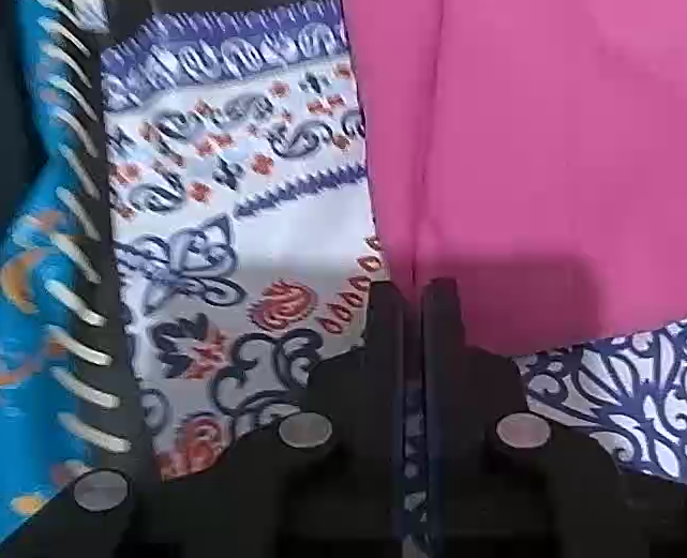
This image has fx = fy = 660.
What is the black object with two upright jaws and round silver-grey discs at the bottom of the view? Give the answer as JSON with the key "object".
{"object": "gripper"}
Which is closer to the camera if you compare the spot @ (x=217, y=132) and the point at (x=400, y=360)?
the point at (x=400, y=360)
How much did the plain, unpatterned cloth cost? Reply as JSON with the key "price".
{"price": "can't tell from the photo"}
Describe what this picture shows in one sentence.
A black gripper points at a plain pink cloth lying over white fabric with blue and red patterns, with a blue patterned fabric and a dark edge with pale stitches on the left.
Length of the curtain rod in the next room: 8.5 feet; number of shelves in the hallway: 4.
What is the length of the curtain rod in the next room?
8.5 feet
